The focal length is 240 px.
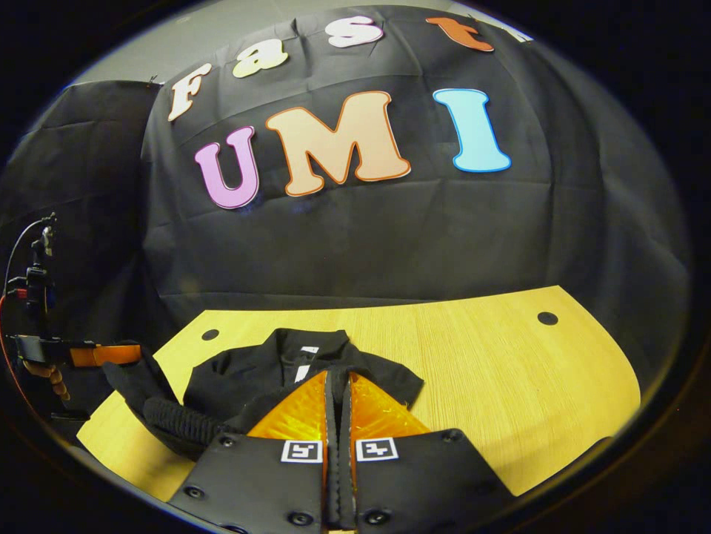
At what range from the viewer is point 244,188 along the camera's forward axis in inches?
27.46

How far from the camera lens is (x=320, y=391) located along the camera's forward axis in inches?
4.27

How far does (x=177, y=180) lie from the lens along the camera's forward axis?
0.710m

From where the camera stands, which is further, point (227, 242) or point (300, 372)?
point (227, 242)

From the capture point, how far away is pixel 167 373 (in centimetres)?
37.2

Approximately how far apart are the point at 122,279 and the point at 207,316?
50.9 cm

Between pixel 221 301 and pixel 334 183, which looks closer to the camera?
pixel 334 183

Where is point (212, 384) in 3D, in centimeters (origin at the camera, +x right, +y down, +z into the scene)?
(-26.3, 24.3, 34.4)

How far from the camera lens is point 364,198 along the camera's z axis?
25.58 inches

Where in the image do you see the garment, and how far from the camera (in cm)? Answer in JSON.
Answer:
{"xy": [305, 370], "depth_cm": 38.7}

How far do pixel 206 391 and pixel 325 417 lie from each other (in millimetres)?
392

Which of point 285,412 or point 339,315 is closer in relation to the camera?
point 285,412

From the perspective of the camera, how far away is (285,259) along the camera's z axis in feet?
2.490

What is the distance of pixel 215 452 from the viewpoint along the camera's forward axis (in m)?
0.046

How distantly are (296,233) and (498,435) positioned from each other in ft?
2.415

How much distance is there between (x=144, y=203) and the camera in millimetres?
772

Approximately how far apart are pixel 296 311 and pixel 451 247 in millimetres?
464

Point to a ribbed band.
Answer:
[180, 423]

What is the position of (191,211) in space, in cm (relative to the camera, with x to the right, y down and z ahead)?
(-60.8, -25.7, 75.3)
